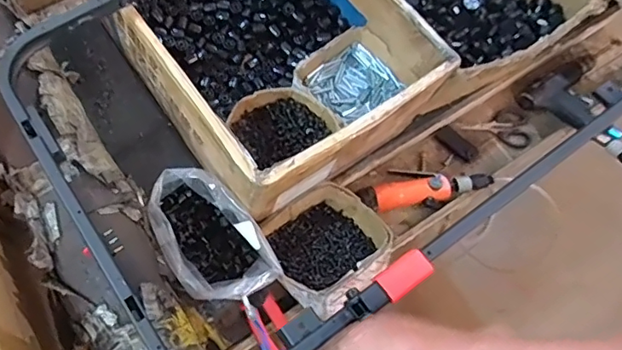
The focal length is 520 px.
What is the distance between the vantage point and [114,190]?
582 mm

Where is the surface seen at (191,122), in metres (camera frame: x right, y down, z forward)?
(-0.162, -0.071, 0.671)

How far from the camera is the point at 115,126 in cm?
79.9

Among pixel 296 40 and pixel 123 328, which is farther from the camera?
pixel 296 40

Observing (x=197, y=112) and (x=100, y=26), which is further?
(x=100, y=26)

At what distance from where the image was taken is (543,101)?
3.107ft

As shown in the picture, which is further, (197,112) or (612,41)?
(612,41)

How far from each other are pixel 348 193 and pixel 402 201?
10.5 centimetres

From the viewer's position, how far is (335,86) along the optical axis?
846 mm

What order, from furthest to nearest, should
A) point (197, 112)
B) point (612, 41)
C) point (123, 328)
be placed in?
1. point (612, 41)
2. point (197, 112)
3. point (123, 328)

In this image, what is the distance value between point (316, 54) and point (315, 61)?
10 millimetres

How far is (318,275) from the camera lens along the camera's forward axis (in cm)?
74.4

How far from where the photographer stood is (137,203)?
60.4 cm

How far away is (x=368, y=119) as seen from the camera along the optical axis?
0.664 metres

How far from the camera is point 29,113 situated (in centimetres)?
54.0

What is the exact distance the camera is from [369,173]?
87.1cm

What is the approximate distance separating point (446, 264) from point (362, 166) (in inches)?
27.88

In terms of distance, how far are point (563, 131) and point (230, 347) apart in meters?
0.632

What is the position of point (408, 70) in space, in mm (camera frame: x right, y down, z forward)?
(140, -161, 817)

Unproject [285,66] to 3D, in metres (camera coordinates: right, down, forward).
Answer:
(-0.046, -0.179, 0.846)

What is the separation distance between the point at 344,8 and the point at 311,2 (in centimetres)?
5.6

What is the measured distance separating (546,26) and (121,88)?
71.2 centimetres

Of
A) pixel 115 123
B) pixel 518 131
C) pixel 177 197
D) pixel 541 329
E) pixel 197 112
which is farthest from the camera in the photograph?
pixel 541 329
